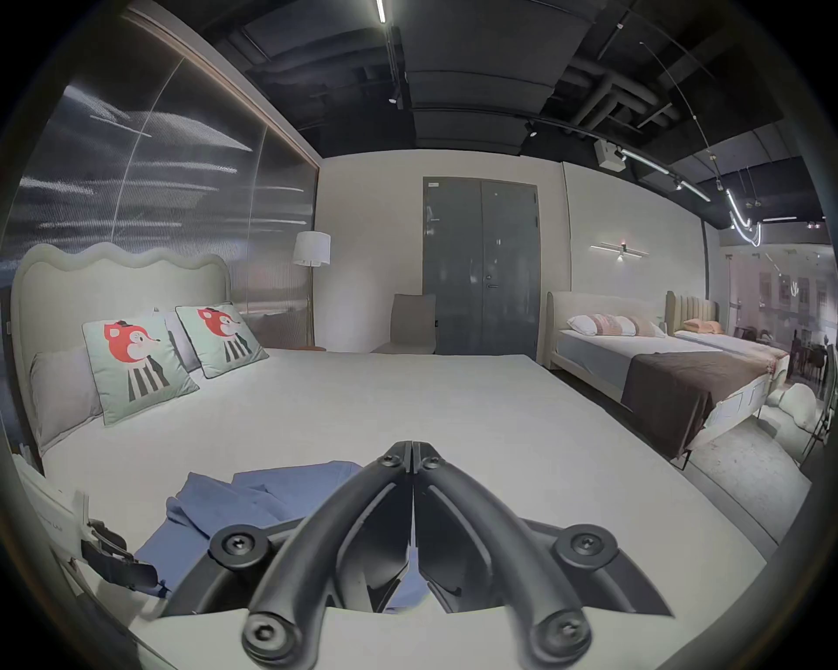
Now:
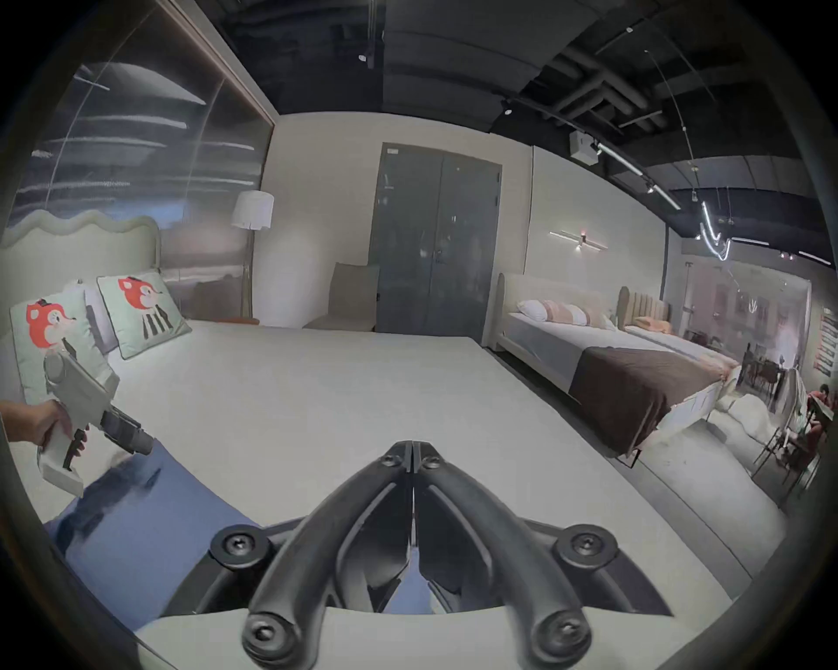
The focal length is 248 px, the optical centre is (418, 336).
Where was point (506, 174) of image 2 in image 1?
[541, 193]
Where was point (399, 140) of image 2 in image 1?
[437, 173]
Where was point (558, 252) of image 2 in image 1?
[601, 265]
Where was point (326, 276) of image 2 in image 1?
[384, 307]
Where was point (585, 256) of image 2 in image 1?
[628, 265]
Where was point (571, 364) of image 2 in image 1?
[621, 373]
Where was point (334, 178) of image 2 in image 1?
[382, 215]
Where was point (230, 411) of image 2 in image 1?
[326, 416]
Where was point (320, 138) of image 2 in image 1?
[364, 178]
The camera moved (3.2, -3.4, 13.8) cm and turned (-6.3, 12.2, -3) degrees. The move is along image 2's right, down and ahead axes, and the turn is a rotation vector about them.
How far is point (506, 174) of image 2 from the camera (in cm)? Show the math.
Same point in image 1: (541, 193)
Lens distortion: too large to triangulate
Estimated depth ~ 252.4 cm
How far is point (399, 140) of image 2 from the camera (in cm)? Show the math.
Same point in image 1: (437, 173)
Lens distortion: too large to triangulate
Estimated depth ~ 225.2 cm
